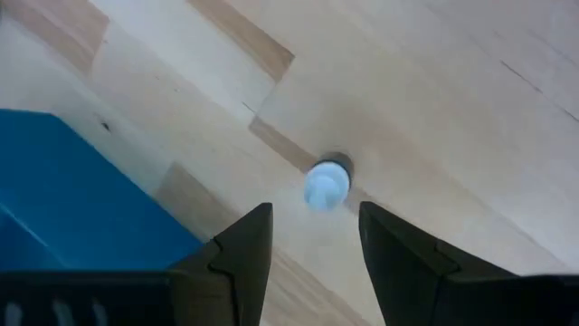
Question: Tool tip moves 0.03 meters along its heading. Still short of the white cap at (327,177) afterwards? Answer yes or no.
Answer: no

